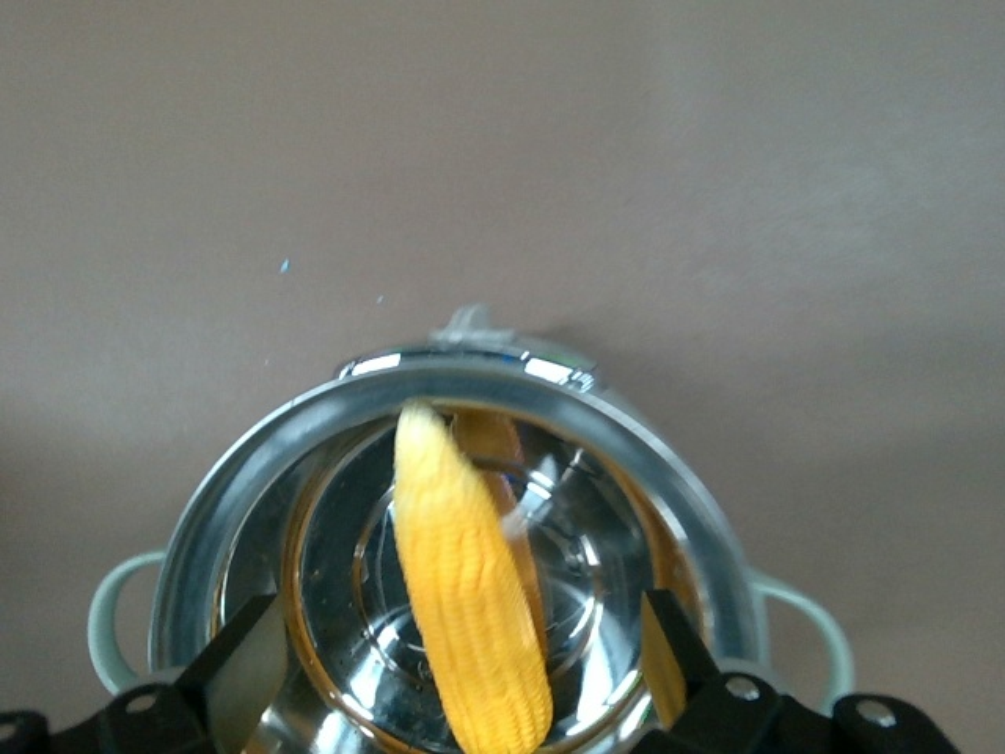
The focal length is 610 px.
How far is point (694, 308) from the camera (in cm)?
33.8
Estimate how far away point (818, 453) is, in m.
0.334
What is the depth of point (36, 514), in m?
0.394
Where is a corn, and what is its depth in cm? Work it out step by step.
Location: (464, 613)
Endpoints: (409, 597), (516, 565)
Apparent span = sqrt((516 - 409)^2 + (597 - 565)^2) = 112 px
Physical span ≈ 3.6 cm
Depth = focal length * physical span / apparent span = 610 * 3.6 / 112 = 19.6 cm
